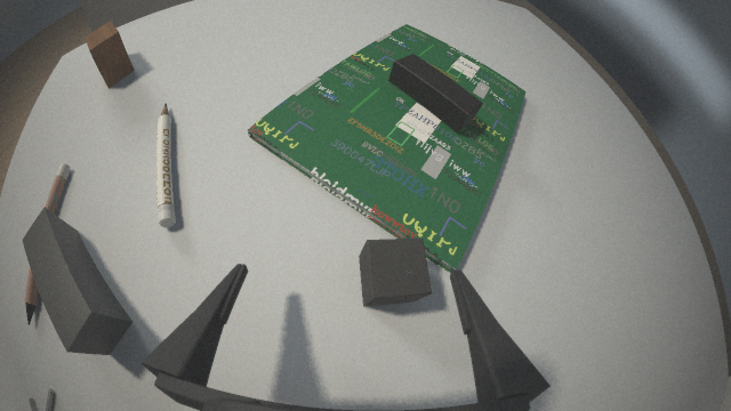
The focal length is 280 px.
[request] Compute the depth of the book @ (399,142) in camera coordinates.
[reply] 199 millimeters
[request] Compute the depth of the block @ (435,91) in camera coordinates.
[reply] 203 millimeters
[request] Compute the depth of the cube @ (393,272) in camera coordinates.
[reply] 132 millimeters
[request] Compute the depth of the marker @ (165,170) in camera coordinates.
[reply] 156 millimeters
